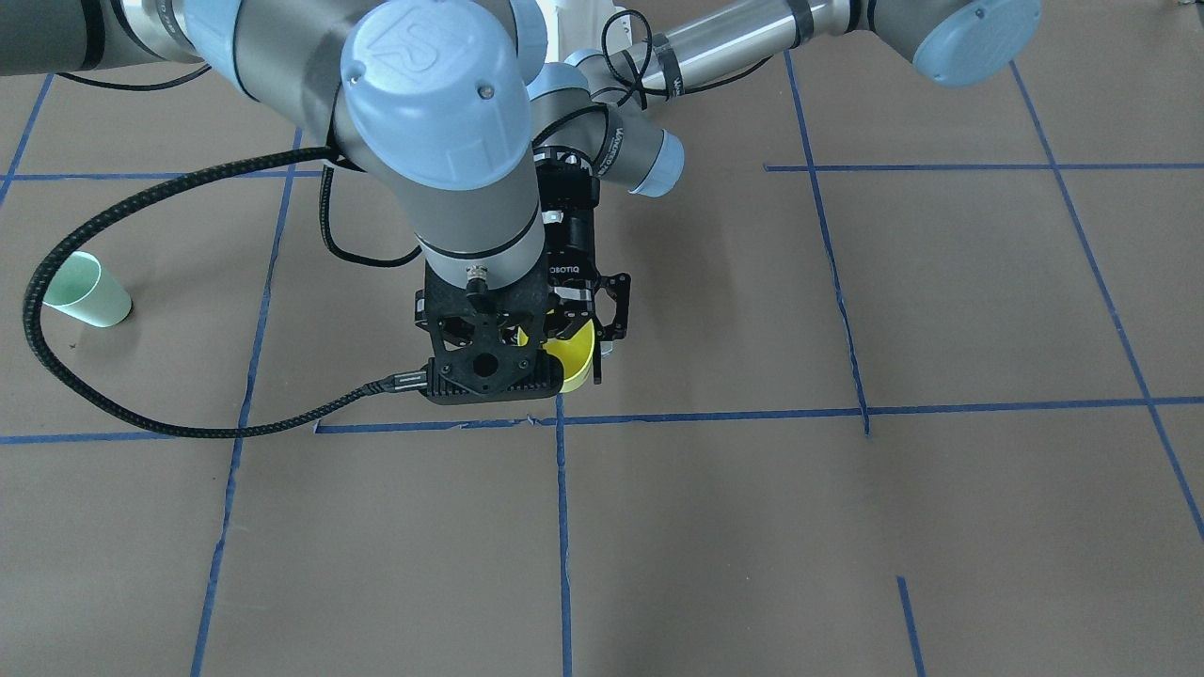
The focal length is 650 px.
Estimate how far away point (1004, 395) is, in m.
0.879
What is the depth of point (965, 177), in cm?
102.7
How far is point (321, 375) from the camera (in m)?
0.845
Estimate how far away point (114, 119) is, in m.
1.003
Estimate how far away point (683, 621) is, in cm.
74.3
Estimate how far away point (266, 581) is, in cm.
74.5
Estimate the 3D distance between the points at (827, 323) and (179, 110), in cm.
103.7
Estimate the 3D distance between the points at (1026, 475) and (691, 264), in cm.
51.5
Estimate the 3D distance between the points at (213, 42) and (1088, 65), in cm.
137.2
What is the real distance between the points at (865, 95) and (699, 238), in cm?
41.2
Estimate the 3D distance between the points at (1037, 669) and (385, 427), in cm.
81.9
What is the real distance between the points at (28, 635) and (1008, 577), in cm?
111.6
